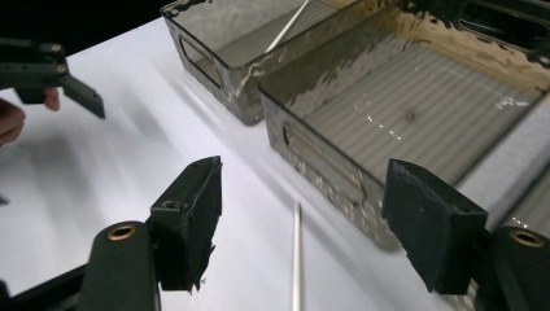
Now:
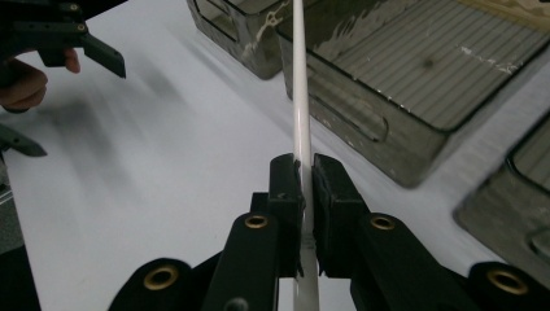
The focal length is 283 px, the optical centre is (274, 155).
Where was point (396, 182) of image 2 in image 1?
[376, 245]
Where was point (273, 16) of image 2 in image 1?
[256, 68]
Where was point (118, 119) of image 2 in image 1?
[98, 160]
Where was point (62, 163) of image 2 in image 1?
[35, 206]
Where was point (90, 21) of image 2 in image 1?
[78, 55]
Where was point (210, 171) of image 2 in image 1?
hidden
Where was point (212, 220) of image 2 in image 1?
hidden
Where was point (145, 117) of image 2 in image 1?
[126, 158]
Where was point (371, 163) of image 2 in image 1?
[352, 221]
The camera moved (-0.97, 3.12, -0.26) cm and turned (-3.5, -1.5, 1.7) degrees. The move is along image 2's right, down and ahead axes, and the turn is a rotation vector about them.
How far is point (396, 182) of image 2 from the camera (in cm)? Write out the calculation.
Match in image 1: (376, 245)
Lens distortion: small
Without the rotation = (376, 245) rotated by (3.5, 1.5, -1.7) degrees = (385, 224)
Shift in y = 224 - 182 = 42 px
Pixels from centre = 224 - 155 = 69 px
Depth = (focal length * move down - pixels from centre * move ahead) / shift = (283 * 3.12 - 69 * (-0.26)) / 42 = (882.96 - (-17.94)) / 42 = 900.9 / 42 = 21.4 cm
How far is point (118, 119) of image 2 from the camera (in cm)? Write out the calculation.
Match in image 1: (98, 160)
Lens distortion: small
Without the rotation = (98, 160) rotated by (3.5, 1.5, -1.7) degrees = (108, 148)
Shift in y = 148 - 119 = 29 px
Pixels from centre = 148 - 155 = -7 px
Depth = (focal length * move down - pixels from centre * move ahead) / shift = (283 * 3.12 - (-7) * (-0.26)) / 29 = (882.96 - 1.82) / 29 = 881.14 / 29 = 30.4 cm
